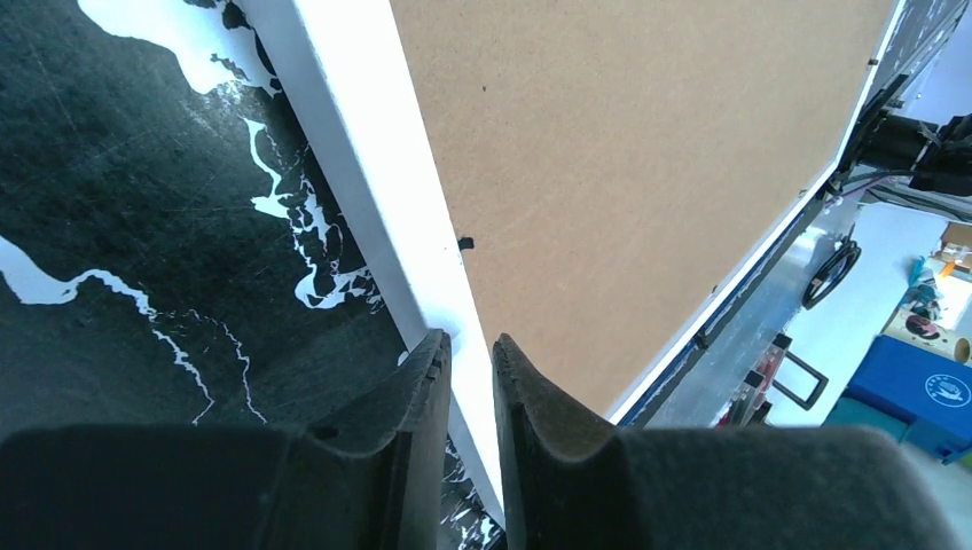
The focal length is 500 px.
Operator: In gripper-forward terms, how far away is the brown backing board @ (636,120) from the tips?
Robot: around 7.9 cm
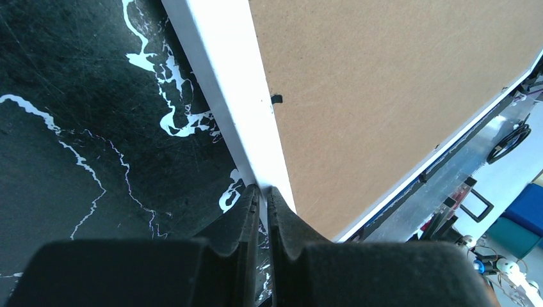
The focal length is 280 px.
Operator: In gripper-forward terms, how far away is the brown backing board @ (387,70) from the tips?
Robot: around 5.6 cm
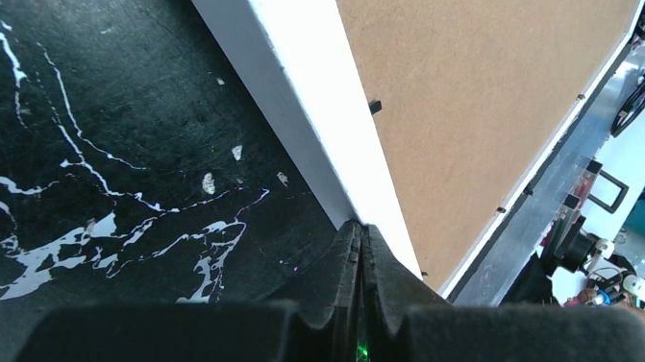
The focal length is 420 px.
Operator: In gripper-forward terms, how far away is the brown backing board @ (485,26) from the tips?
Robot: around 6.8 cm
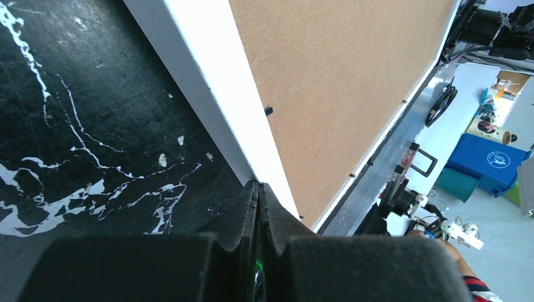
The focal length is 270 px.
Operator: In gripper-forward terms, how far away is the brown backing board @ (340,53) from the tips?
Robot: around 6.7 cm
